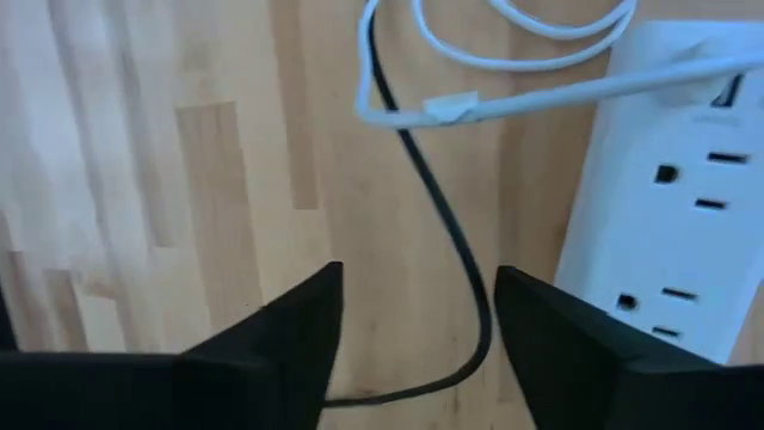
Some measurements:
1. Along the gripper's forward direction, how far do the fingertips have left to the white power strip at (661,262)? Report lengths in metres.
0.007 m
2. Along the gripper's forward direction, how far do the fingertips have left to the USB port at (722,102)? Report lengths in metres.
0.010 m
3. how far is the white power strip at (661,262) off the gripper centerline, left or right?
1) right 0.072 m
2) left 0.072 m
1)
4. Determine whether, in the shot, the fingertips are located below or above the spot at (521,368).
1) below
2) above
2)
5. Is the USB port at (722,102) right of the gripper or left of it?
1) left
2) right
2)
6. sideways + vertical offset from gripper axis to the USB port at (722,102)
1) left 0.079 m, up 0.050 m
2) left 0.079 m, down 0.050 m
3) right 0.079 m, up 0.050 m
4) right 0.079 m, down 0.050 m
3)
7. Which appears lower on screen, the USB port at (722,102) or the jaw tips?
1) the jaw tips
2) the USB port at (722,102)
1)
